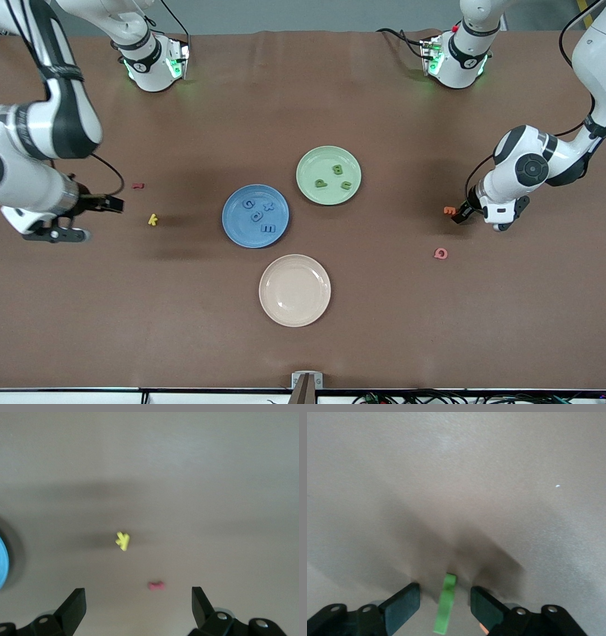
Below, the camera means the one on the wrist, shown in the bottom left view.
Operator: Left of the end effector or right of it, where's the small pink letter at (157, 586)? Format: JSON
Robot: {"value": "right"}
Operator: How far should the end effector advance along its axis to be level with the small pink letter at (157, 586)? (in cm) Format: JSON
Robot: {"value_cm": 23.1}
